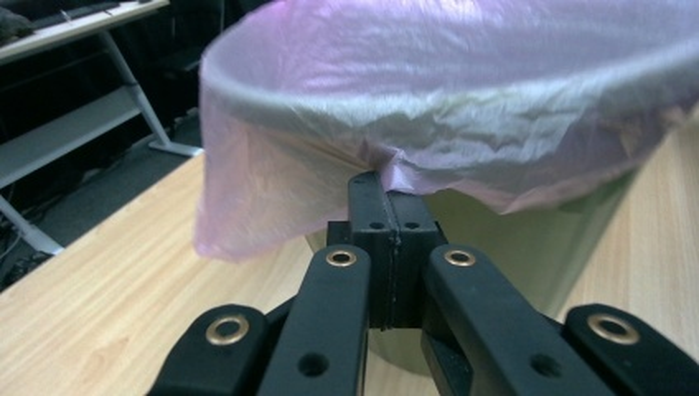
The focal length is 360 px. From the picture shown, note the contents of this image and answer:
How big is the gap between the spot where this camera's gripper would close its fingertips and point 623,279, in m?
0.246

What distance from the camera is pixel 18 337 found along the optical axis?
0.312m

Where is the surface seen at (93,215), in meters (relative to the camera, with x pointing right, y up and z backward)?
(-1.180, -0.079, -1.635)

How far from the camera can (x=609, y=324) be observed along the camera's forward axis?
5.8 centimetres

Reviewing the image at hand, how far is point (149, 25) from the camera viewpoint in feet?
6.421

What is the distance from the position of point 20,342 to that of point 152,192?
0.208 meters

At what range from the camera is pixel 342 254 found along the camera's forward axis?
76 millimetres

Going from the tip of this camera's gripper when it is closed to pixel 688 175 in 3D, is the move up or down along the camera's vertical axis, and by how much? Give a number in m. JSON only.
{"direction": "up", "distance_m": 0.028}

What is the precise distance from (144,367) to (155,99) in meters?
2.115

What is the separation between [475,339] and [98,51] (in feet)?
7.217

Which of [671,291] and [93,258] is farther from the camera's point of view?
[93,258]

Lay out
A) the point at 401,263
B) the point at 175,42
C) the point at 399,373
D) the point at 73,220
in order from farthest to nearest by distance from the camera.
1. the point at 175,42
2. the point at 73,220
3. the point at 399,373
4. the point at 401,263

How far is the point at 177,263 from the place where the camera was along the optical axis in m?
0.352

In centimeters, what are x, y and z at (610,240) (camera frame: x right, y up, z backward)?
(21.3, -3.4, -28.9)

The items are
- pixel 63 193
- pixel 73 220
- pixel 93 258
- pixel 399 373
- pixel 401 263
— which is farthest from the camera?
pixel 63 193

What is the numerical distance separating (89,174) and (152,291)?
201.9 centimetres

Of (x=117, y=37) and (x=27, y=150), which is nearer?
(x=27, y=150)

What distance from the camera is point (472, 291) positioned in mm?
65

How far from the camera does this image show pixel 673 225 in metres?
0.290

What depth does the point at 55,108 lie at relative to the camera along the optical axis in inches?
65.39

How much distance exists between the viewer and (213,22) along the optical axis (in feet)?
6.448

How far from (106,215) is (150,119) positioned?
23.04 inches

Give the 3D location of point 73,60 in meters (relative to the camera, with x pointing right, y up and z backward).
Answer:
(-1.285, 0.643, -1.652)

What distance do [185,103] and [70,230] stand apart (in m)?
0.983

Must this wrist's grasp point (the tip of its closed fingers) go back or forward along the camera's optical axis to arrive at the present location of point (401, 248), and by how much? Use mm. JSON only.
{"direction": "back", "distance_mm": 30}

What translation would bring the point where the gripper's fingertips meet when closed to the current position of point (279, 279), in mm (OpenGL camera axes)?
(-71, -64, -200)

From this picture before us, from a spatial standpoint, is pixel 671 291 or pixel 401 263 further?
pixel 671 291
